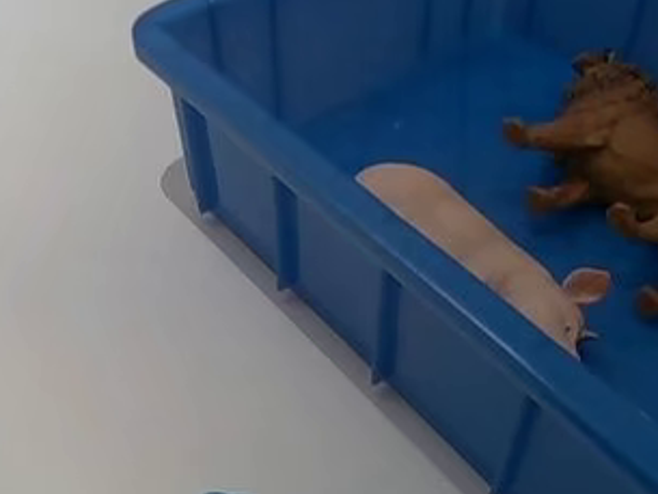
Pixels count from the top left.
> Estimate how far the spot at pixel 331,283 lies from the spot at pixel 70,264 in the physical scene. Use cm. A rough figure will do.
10 cm
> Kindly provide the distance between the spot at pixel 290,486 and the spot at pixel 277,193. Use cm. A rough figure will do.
8 cm
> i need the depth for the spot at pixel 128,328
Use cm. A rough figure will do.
27 cm
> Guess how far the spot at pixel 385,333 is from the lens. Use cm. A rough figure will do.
23 cm
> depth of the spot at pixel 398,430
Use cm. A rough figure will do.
24 cm
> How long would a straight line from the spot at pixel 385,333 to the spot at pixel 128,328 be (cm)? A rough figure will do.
9 cm
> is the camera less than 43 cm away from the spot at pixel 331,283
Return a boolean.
true
